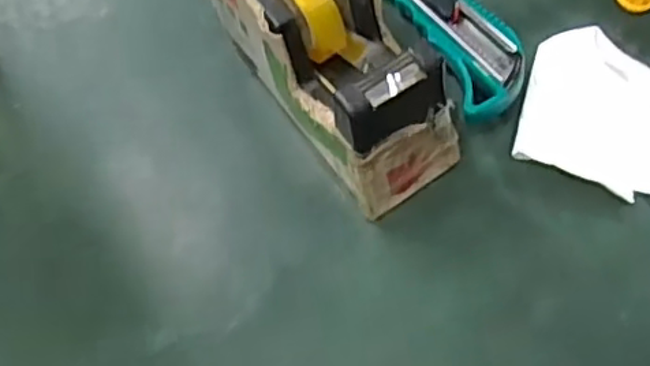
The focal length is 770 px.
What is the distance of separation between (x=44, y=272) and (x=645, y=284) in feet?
0.868

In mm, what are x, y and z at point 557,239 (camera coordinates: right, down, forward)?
(105, 25, 338)

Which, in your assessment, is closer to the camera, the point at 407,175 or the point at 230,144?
the point at 407,175

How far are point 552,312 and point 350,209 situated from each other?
0.103 m

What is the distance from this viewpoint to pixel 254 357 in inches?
13.27

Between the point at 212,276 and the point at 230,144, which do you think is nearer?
the point at 212,276

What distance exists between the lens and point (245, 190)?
1.217 feet

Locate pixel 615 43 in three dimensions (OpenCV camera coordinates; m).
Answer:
(0.151, -0.073, 0.384)

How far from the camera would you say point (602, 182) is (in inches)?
13.68

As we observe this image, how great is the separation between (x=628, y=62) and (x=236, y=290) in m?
0.223

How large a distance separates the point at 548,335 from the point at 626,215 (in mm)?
69

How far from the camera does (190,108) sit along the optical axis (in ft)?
1.325

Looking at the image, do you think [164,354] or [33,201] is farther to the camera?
[33,201]

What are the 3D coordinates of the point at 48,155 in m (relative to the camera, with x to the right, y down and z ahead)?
(-0.137, -0.014, 0.394)

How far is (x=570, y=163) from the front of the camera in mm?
352

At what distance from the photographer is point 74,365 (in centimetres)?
32.8

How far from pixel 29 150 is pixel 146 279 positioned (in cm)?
10.3

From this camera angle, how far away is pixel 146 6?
0.441m

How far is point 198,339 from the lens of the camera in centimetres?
33.9

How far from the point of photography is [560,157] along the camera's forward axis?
1.157 ft

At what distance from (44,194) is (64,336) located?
0.255 ft
